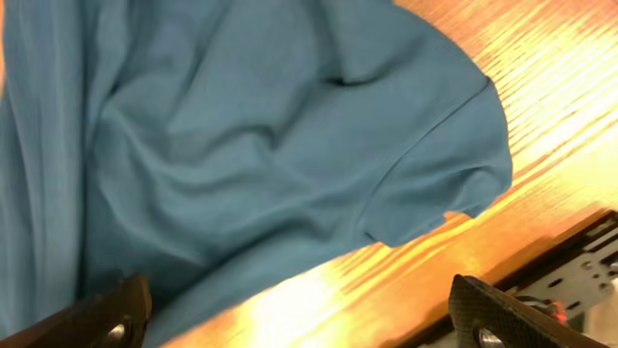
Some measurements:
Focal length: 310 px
Input: How far do I shift left or right to line up with the shirt at x=241, y=126?
(A) 6.1 cm to the left
(B) 6.1 cm to the right
Output: A
Input: How far forward, along the gripper's axis, is the shirt at x=241, y=126 from the tips of the jaws?
(A) 10.2 cm
(B) 20.9 cm
Output: B
